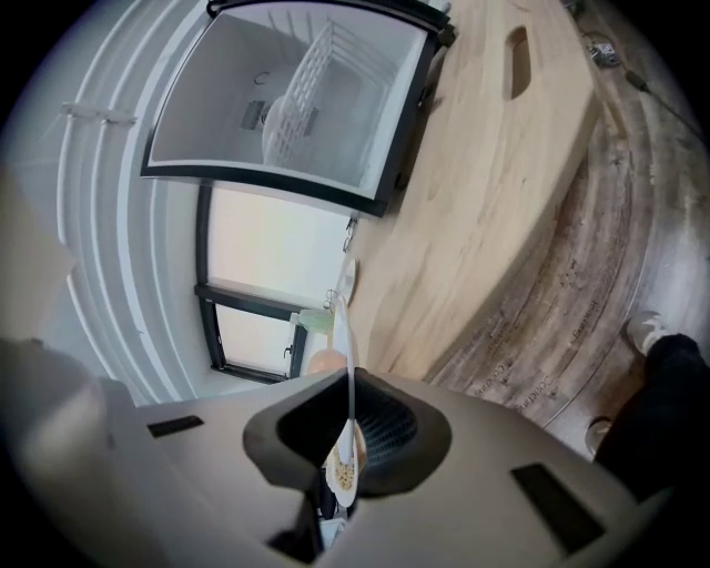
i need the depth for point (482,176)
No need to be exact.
10 cm

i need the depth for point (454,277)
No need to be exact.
12 cm

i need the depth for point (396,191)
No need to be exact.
27 cm

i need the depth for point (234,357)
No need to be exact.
136 cm

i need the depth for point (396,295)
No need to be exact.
20 cm

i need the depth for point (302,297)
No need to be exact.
122 cm

